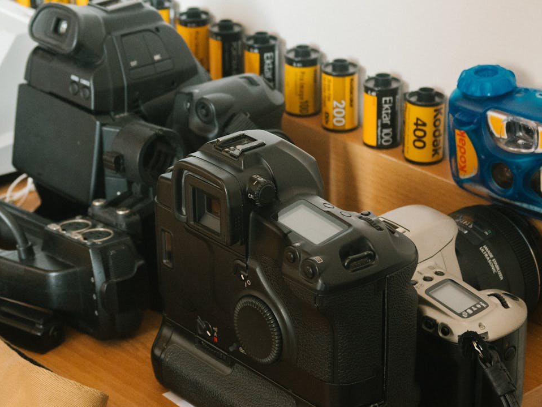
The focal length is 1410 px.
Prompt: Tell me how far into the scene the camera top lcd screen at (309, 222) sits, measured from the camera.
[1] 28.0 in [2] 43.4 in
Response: 1

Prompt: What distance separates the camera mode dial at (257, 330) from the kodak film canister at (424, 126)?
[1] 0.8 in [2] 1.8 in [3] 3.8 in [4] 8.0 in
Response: 4

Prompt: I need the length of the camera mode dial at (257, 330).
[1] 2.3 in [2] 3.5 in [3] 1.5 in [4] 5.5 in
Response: 3

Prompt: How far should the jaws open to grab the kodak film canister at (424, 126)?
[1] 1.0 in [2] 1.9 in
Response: 1

